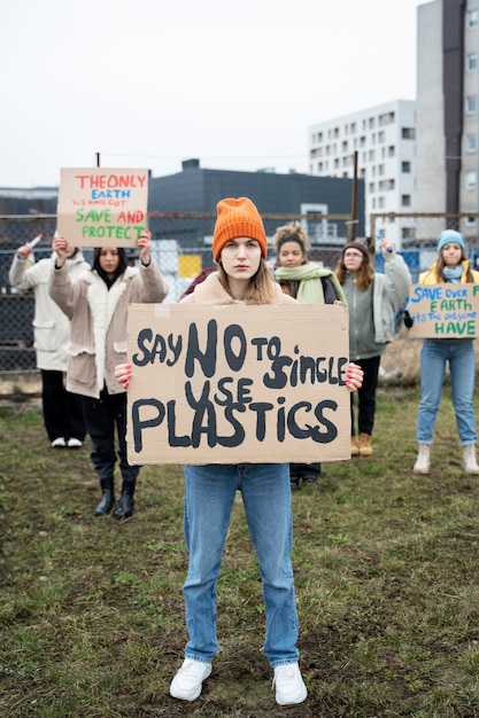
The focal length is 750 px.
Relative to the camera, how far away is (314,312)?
9.37ft

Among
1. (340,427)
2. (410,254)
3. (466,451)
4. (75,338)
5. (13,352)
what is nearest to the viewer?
(340,427)

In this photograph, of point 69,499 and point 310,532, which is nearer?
point 310,532

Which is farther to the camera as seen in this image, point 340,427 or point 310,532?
point 310,532

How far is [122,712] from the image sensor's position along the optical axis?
9.46 ft

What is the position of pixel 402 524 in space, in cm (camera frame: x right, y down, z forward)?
(108, 110, 500)

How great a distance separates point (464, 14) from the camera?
1987 inches

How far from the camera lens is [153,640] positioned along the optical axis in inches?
136

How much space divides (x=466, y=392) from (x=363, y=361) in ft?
3.10

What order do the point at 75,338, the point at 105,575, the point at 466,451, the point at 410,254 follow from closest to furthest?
1. the point at 105,575
2. the point at 75,338
3. the point at 466,451
4. the point at 410,254

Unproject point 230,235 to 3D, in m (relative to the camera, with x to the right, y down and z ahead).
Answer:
(-0.03, -0.47, 2.85)

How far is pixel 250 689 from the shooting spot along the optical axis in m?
3.04

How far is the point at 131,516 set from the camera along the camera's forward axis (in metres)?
5.29

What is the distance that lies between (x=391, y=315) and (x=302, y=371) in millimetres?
3826

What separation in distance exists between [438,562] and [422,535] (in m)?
0.45

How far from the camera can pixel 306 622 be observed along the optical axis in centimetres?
360

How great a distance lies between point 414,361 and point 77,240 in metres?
6.25

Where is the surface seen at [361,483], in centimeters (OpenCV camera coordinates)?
(97, 99, 598)

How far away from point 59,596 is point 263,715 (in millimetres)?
1502

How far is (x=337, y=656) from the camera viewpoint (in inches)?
129

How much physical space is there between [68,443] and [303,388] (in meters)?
5.10

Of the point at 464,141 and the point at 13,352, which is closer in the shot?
the point at 13,352

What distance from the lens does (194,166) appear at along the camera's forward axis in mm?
47875
